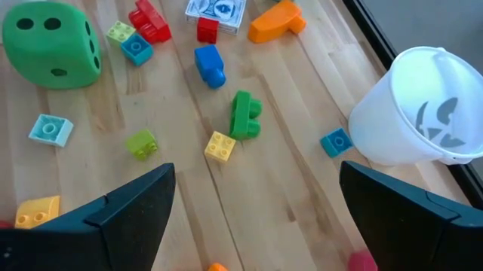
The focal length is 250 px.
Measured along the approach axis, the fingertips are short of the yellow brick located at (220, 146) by 20.2 cm.
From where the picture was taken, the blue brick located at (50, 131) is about 30.2 cm away.
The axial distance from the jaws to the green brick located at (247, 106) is 23.4 cm.
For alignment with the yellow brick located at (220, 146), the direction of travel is left.
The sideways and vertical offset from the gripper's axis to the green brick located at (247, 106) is 0.3 cm to the left and 2.7 cm down.
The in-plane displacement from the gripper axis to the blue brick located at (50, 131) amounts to 24.6 cm to the left and 4.7 cm down.
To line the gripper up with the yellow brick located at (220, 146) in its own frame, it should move 3.8 cm to the left and 7.3 cm down.
